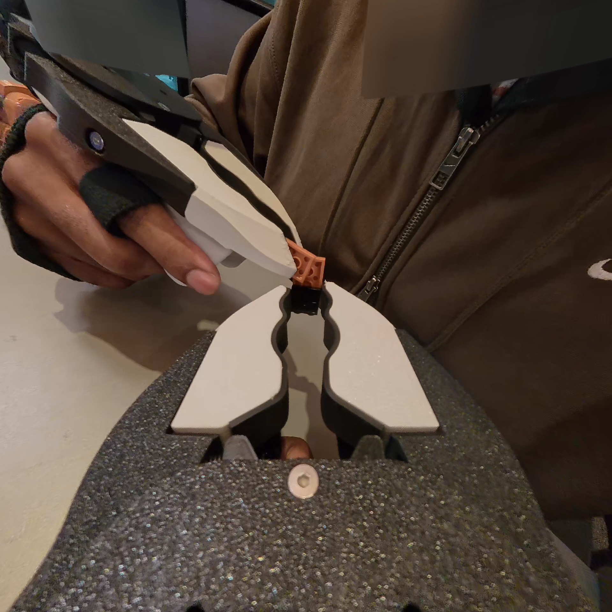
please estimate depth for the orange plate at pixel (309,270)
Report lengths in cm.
13.4 cm

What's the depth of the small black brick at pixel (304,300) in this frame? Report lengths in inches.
5.5 in

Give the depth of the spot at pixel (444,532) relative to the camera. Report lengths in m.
0.043 m

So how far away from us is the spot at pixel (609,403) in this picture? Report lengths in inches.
5.4 in

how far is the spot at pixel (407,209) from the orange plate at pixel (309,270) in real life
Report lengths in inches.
3.9 in

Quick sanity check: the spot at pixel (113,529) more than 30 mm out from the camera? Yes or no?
Yes

